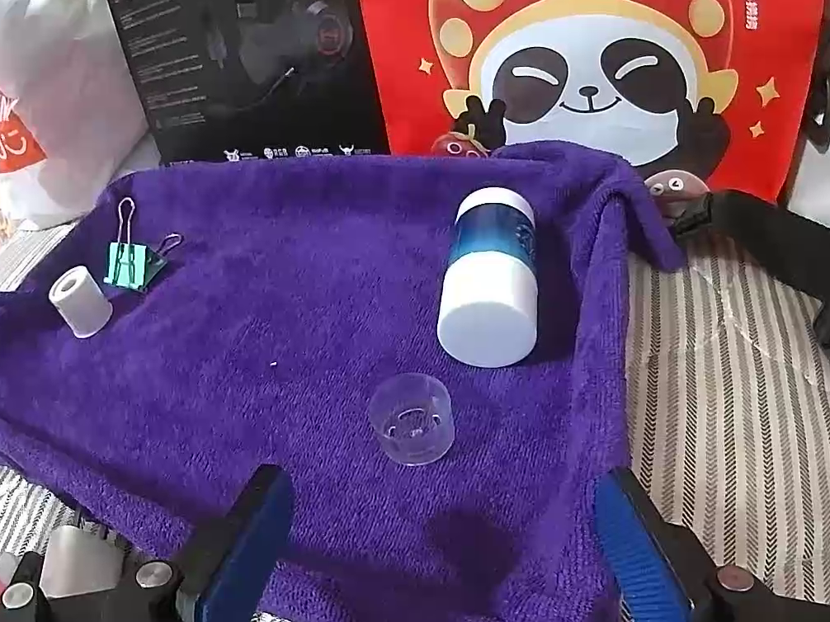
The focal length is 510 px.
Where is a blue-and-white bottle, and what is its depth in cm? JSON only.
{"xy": [490, 291], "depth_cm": 17.0}
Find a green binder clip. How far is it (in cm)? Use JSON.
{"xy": [129, 263], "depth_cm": 25.4}
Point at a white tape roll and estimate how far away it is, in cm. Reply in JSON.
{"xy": [81, 302], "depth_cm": 22.6}
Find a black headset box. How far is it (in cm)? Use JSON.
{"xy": [245, 46], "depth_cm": 26.1}
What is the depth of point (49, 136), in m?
0.276
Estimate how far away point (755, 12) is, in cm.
15.8
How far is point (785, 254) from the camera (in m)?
0.204
